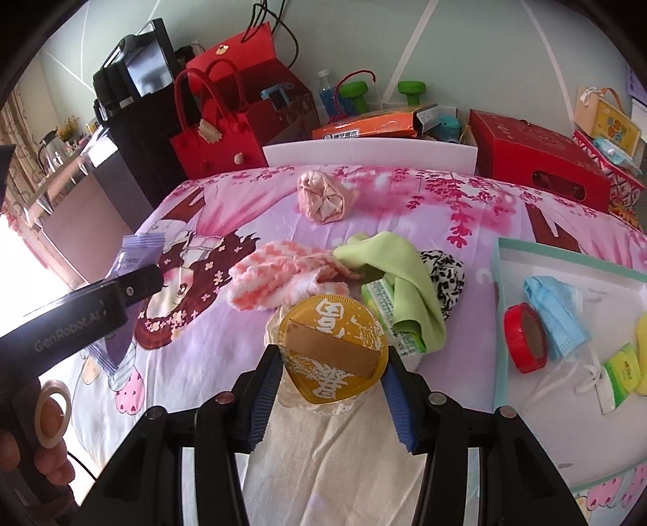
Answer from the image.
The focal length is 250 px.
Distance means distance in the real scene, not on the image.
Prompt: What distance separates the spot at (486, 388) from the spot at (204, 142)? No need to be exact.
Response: Approx. 27in.

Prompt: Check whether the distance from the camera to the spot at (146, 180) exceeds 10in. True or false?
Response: True.

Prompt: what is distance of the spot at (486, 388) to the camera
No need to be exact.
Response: Approx. 6in.

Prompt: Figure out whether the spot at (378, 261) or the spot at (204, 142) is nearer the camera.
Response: The spot at (378, 261).

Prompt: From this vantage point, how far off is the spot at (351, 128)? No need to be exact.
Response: Approx. 16in.

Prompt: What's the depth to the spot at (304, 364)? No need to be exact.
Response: Approx. 4in.

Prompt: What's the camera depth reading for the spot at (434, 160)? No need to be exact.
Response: Approx. 14in.

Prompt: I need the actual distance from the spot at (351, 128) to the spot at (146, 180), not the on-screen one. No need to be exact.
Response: Approx. 21in.

